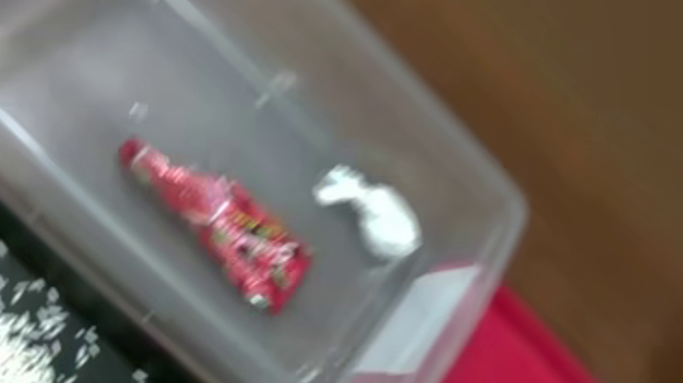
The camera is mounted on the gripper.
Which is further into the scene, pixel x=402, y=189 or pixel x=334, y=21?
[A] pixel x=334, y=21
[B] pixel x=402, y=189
B
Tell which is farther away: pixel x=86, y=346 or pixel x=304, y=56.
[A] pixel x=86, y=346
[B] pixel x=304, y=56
B
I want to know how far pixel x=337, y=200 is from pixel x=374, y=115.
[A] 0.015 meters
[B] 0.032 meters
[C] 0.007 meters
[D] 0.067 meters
D
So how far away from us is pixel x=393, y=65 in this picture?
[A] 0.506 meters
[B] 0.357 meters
B
